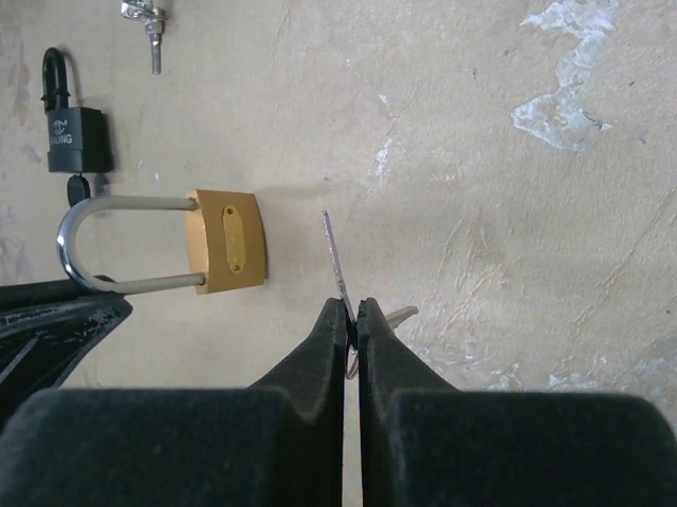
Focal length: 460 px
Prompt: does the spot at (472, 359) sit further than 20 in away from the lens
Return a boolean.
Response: False

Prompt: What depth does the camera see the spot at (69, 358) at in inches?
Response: Measured from the camera, the spot at (69, 358) is 8.0 in away.

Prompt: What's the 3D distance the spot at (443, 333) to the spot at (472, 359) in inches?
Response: The distance from the spot at (443, 333) to the spot at (472, 359) is 0.7 in.

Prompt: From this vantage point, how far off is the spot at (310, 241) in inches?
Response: The camera is separated from the spot at (310, 241) by 10.5 in.

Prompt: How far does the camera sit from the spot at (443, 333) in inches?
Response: The spot at (443, 333) lies at roughly 8.9 in from the camera.

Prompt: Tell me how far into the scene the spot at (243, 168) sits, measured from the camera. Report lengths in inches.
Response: The spot at (243, 168) is at a depth of 11.3 in.

